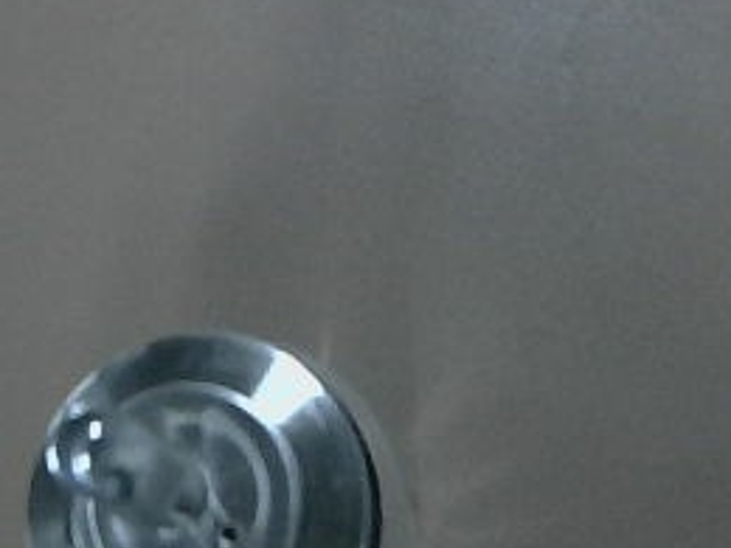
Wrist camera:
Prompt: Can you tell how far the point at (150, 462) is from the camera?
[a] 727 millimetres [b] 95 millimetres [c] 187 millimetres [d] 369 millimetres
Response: c

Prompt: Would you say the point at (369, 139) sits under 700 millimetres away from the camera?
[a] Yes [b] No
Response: a

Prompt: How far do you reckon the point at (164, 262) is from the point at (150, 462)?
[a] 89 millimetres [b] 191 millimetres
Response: b

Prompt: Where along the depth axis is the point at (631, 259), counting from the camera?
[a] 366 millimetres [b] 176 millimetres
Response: a

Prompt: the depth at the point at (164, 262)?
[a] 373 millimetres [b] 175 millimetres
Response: a

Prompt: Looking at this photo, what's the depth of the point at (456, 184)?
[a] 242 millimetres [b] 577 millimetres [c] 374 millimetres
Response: c

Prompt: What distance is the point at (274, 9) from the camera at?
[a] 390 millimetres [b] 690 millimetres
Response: a

